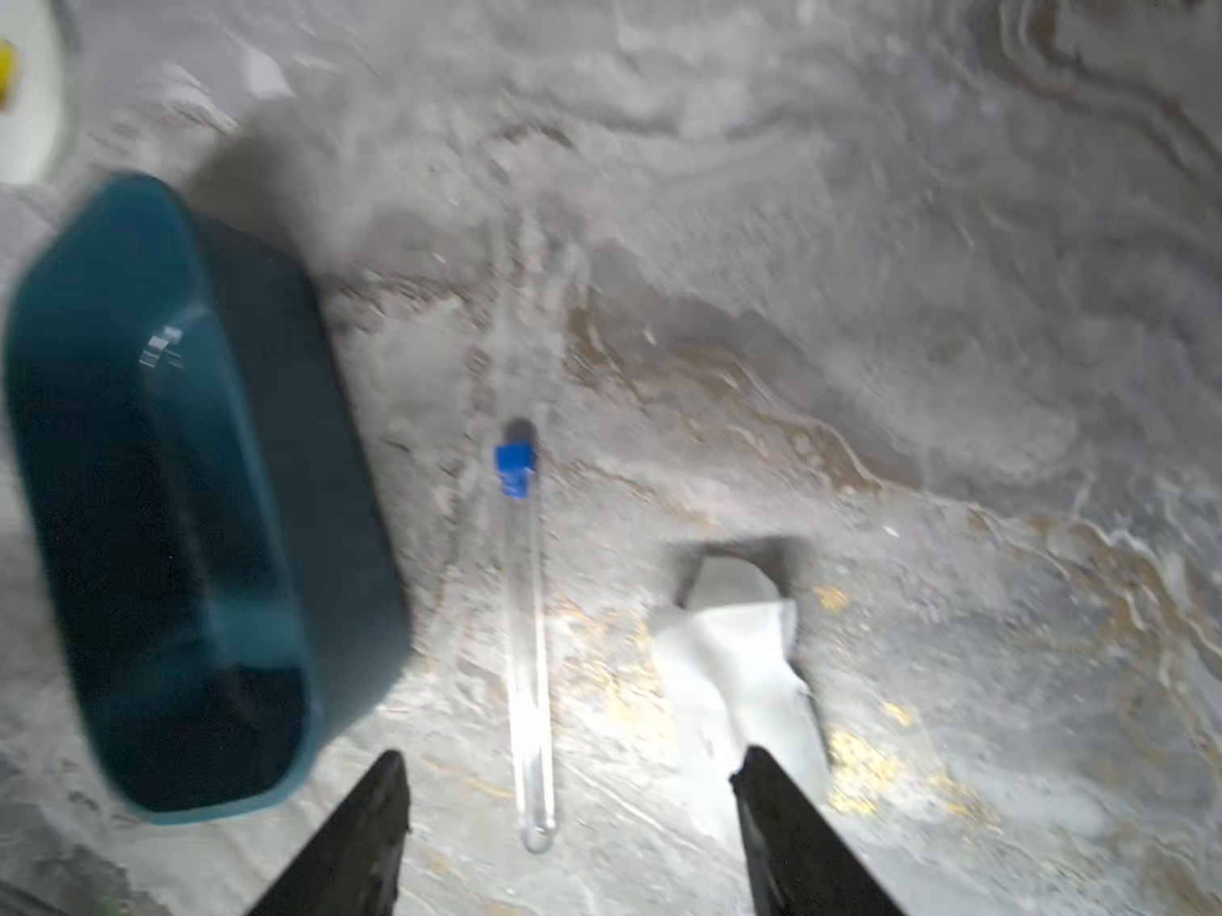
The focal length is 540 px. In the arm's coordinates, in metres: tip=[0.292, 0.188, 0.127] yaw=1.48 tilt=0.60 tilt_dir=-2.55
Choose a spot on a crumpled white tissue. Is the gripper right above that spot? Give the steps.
Crumpled white tissue: at (735, 669)
Spot straight below the gripper: (695, 628)
Offset right in the image ≈ 0.013 m
Offset up in the image ≈ -0.012 m
Image right, in the arm's axes = (cos(yaw), sin(yaw)) = (cos(1.48), sin(1.48)) = (0.091, 0.996)
Image up, in the arm's axes = (-sin(yaw), cos(yaw)) = (-0.996, 0.091)
Move = offset right · image right + offset up · image up = 0.013 · (0.091, 0.996) + (-0.012) · (-0.996, 0.091) = (0.013, 0.012) m
Goal = tip + move = (0.292, 0.188) + (0.013, 0.012) = (0.305, 0.200) m
Length of the move = √(0.013² + 0.012²) = 0.018 m
Lined up (within 0.02 m)? 0.018 < 0.02, so yes
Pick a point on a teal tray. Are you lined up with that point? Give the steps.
Teal tray: at (77, 376)
Spot straight below the gripper: (695, 628)
Offset right in the image ≈ -0.314 m
Offset up in the image ≈ 0.094 m
Image right, in the arm's axes = (cos(yaw), sin(yaw)) = (cos(1.48), sin(1.48)) = (0.091, 0.996)
Image up, in the arm's axes = (-sin(yaw), cos(yaw)) = (-0.996, 0.091)
Move = offset right · image right + offset up · image up = -0.314 · (0.091, 0.996) + 0.094 · (-0.996, 0.091) = (-0.122, -0.304) m
Goal = tip + move = (0.292, 0.188) + (-0.122, -0.304) = (0.170, -0.116) m
Length of the move = √((-0.122)² + (-0.304)²) = 0.328 m
Lined up (within 0.02 m)? 0.328 ≥ 0.02, so no
